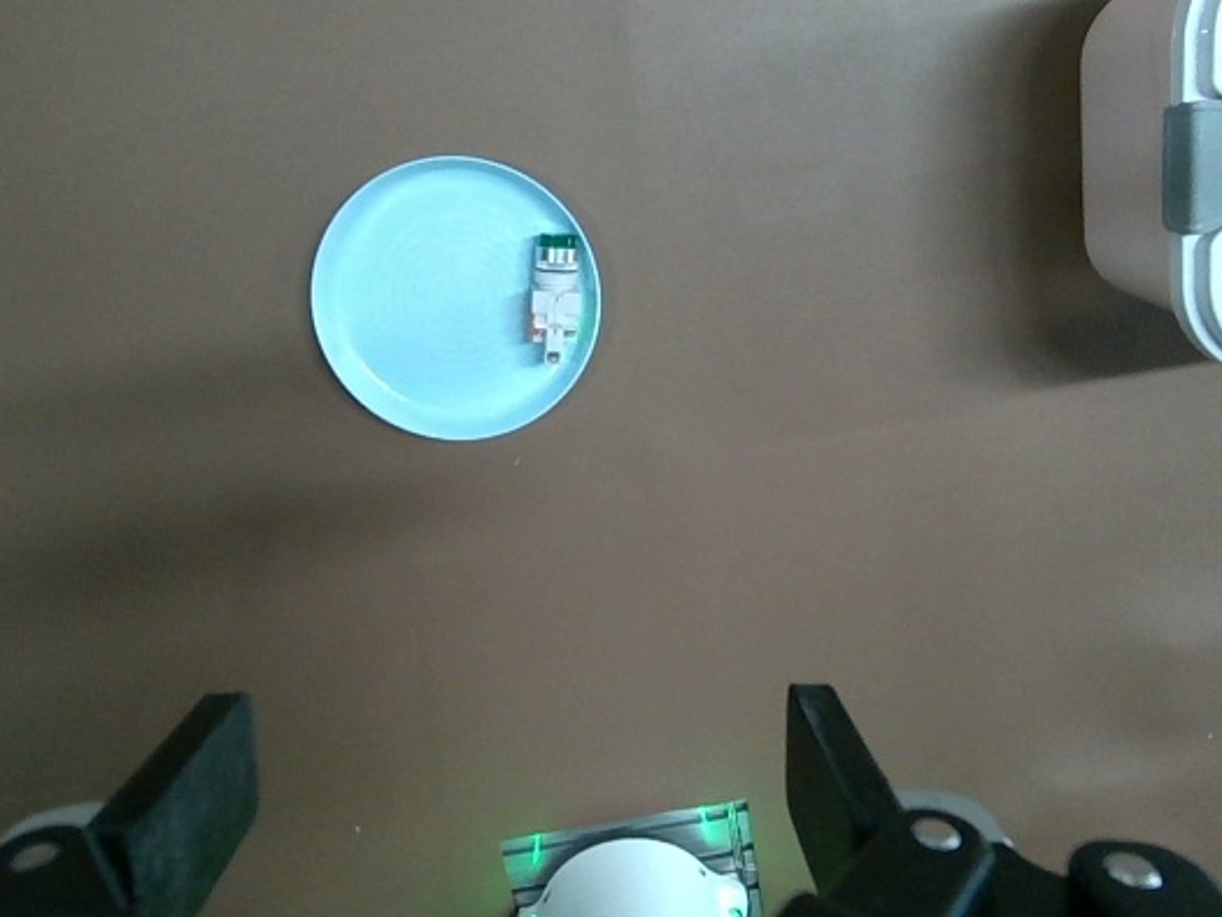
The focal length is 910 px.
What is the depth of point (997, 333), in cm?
61.5
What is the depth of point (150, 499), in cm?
61.8
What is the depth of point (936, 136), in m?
0.58
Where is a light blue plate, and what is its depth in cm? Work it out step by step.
Position in the image: (422, 275)
Endpoints: (313, 297), (599, 297)
Size in pixels = 599 - 313 = 286 px
True size ≈ 18.3 cm
Distance = focal length × true size / size in pixels = 910 × 18.3 / 286 = 58.2 cm
